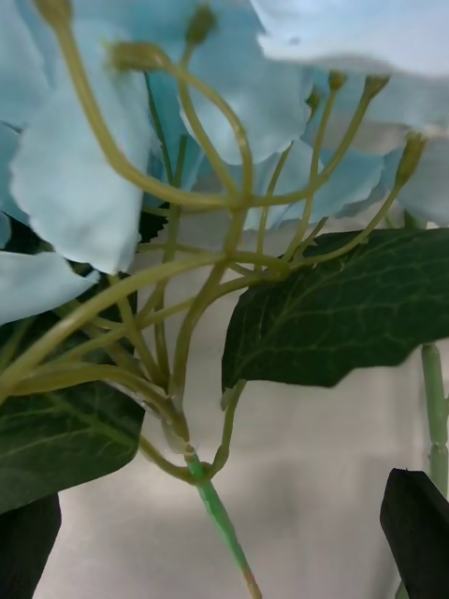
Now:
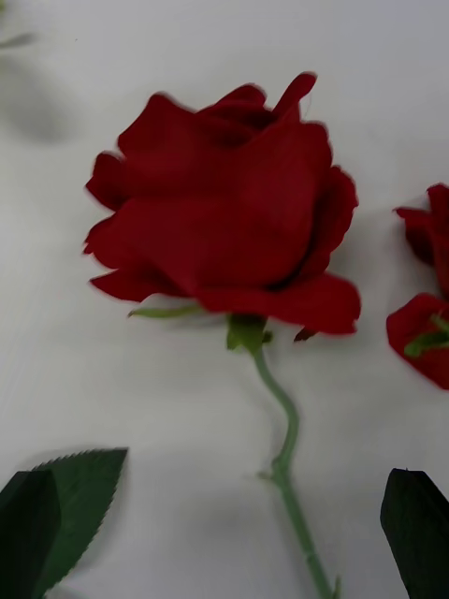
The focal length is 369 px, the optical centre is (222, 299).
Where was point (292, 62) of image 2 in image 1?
out of view
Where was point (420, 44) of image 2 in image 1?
out of view
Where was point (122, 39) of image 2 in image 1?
out of view
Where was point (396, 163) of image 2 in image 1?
out of view
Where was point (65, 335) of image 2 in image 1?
out of view
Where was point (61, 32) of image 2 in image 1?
out of view
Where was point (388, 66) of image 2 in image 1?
out of view
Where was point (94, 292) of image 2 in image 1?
out of view
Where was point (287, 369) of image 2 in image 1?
out of view
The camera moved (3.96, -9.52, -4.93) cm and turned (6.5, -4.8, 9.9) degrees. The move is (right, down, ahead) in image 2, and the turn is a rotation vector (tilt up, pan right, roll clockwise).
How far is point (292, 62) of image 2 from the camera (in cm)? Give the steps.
In image 1: out of view, so can't triangulate
Depth by eye ≈ 15.5 cm
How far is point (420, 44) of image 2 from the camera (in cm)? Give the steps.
In image 1: out of view, so can't triangulate
Depth by eye ≈ 15.4 cm
